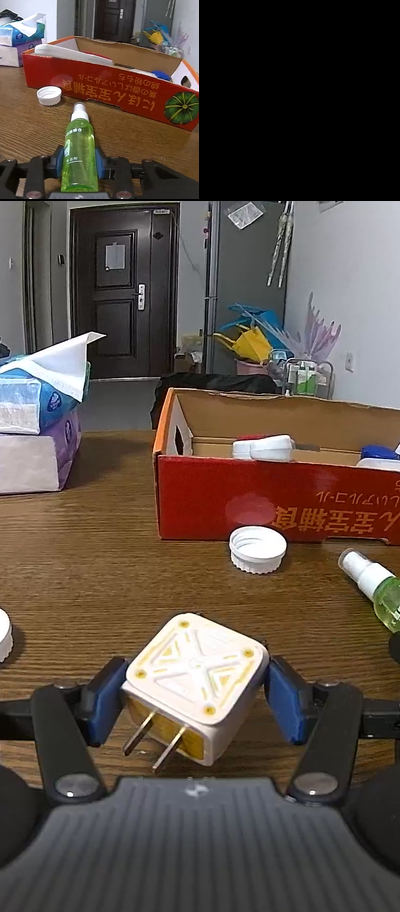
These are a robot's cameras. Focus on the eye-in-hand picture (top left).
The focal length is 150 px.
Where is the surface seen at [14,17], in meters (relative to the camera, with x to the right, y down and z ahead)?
(-0.274, -0.286, 0.410)

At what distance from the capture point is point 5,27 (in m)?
0.326

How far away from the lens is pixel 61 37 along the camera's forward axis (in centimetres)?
271.6

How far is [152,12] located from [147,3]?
0.190 meters

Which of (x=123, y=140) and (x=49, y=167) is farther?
(x=123, y=140)

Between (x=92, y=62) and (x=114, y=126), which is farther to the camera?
(x=92, y=62)

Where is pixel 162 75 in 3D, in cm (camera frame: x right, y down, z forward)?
(16.7, -6.4, 37.7)

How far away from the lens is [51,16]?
2.325 metres

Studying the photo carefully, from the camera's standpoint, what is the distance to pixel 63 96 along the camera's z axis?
26.6cm

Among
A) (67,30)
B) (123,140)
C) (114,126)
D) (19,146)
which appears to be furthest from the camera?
(67,30)

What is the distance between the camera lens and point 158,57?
0.393m

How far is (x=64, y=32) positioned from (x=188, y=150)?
10.022 ft

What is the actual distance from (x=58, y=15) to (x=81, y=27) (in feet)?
4.308

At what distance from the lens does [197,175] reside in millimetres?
151

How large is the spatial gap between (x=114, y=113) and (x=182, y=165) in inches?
5.11

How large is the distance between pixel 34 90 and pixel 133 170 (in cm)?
24.8

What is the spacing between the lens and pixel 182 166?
16.3 cm

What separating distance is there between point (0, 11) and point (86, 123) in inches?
139.72

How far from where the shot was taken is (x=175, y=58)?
378 millimetres

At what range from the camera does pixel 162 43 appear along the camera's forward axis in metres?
1.954

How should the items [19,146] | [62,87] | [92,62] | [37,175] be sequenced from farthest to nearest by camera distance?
[92,62] > [62,87] > [19,146] > [37,175]

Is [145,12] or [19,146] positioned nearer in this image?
[19,146]

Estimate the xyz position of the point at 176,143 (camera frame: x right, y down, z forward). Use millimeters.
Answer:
(113, 61, 198)
